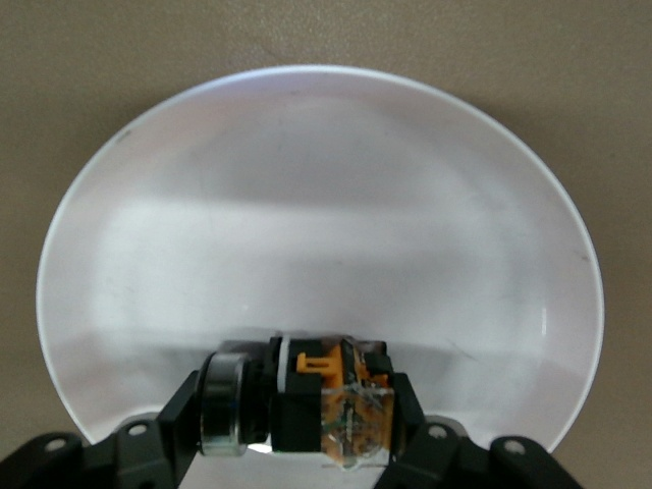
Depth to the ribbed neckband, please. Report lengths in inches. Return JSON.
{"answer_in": null}

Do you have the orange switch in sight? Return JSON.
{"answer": true}

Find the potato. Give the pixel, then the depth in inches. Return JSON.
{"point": null, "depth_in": null}

